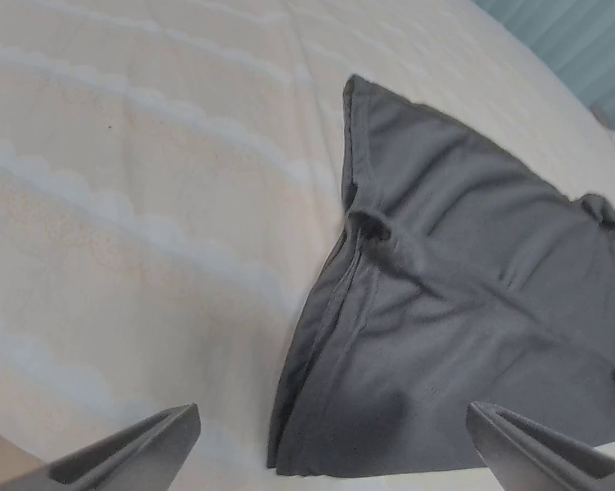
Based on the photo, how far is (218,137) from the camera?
0.556ft

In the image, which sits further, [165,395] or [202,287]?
[202,287]

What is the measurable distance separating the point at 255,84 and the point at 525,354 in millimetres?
278

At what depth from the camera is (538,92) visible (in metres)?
0.542

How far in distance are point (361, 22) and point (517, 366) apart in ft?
1.318

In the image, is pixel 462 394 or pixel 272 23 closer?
pixel 462 394

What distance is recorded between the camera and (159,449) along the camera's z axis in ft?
0.213

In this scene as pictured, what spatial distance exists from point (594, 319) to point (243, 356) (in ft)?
1.196

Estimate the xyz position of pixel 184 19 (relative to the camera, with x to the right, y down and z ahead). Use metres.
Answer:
(-0.111, -0.201, 0.215)

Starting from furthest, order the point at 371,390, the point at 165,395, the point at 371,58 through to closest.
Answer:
the point at 371,58 > the point at 371,390 > the point at 165,395

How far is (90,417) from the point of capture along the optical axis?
0.295ft

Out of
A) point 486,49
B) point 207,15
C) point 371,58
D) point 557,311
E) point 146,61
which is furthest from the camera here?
point 486,49

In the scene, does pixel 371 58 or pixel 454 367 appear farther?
pixel 371 58

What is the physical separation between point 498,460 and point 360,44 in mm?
359

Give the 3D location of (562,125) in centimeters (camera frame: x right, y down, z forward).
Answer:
(59.7, -30.0, 51.7)

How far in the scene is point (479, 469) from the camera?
13.3cm

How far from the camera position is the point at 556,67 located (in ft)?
3.556

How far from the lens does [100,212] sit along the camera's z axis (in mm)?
128

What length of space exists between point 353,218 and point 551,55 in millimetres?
1800

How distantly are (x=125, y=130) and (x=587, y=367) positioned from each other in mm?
416

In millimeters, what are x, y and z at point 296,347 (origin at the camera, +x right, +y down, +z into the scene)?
(-5, 46, 127)

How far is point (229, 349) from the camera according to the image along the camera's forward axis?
124mm

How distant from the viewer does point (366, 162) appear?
0.640 ft
